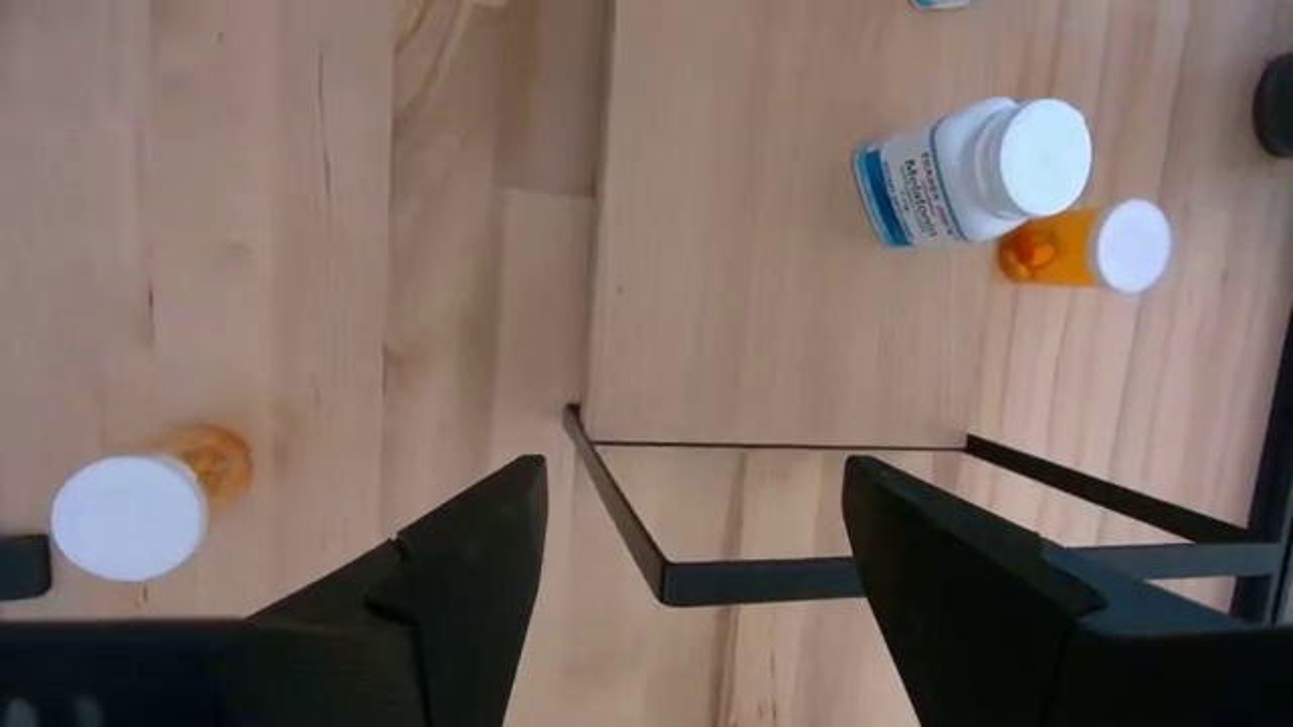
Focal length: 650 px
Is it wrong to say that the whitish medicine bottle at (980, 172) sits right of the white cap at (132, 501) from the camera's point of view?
no
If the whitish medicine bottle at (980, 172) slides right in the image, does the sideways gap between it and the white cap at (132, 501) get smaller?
no
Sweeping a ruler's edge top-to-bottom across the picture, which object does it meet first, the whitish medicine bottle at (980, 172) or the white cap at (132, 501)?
the whitish medicine bottle
